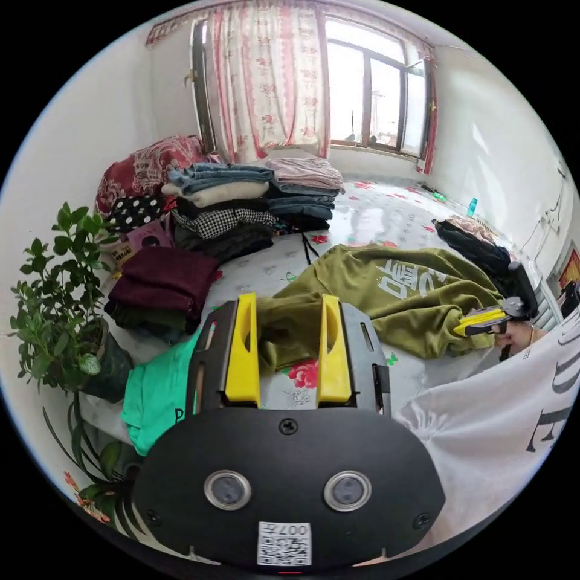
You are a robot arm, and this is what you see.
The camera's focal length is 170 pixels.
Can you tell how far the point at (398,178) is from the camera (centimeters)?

183.2 cm.

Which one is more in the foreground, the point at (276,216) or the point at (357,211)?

The point at (276,216).

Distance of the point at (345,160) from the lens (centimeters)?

164.4 cm.

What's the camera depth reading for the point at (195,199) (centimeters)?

51.0 cm.

